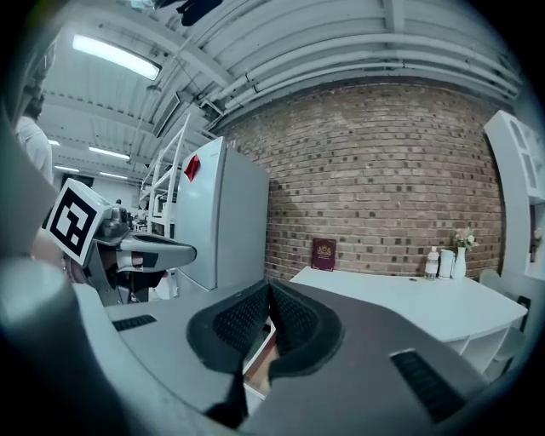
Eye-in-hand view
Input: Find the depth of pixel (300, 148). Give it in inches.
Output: 41.6
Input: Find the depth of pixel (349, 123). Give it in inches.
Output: 33.3
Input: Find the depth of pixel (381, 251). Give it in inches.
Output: 27.7
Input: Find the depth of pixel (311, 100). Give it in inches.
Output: 40.4
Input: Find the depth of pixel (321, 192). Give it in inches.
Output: 37.3
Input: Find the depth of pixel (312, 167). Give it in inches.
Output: 39.1
